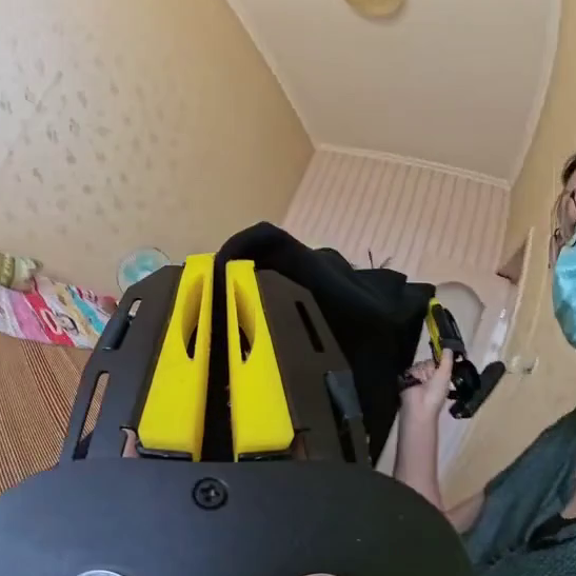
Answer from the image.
How far from the camera would you say the spot at pixel (381, 260) is? Roughly is fine. Tell me briefly.
I'd estimate 337 centimeters.
For this image, determine the depth of the spot at pixel (164, 77). Roughly is fine. Tell me briefly.
Somewhere near 185 centimeters.
How far back from the lens is the spot at pixel (62, 36)? Roughly is fine. Tell me briefly.
The depth is 110 centimeters.
Find the distance between the spot at pixel (164, 77) and the spot at pixel (381, 260). Roughly is fine. Tell me briefly.
I get 287 centimeters.
Along the viewing direction, how far away is the spot at pixel (366, 173)? Roughly is fine. Tell me briefly.
Around 364 centimeters.
